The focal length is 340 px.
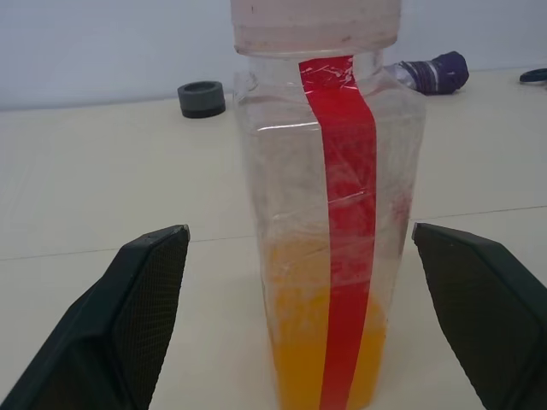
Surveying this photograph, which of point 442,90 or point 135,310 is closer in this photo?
point 135,310

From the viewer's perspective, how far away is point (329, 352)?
0.12 meters

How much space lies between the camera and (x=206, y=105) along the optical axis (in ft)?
1.54

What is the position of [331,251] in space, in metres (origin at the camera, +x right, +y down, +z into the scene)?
(0.017, 0.013, 0.102)

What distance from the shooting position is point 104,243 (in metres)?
0.25

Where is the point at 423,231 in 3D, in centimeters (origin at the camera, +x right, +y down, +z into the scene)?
(4.3, 0.7, 9.7)

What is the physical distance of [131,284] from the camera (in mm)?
64

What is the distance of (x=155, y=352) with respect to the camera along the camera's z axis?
2.86 inches

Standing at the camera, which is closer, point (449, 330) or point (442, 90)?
point (449, 330)

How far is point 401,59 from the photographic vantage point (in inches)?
21.91

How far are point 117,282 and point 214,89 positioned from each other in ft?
1.47

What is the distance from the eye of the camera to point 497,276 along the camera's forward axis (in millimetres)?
66

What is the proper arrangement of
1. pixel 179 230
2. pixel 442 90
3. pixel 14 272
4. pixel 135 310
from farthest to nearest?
pixel 442 90 → pixel 14 272 → pixel 179 230 → pixel 135 310

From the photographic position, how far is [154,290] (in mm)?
73

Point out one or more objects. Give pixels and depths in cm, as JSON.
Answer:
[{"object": "orange drink", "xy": [299, 350], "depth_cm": 12.0}]

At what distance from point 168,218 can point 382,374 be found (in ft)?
0.63

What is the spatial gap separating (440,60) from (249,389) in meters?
0.50

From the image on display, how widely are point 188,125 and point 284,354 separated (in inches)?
15.15
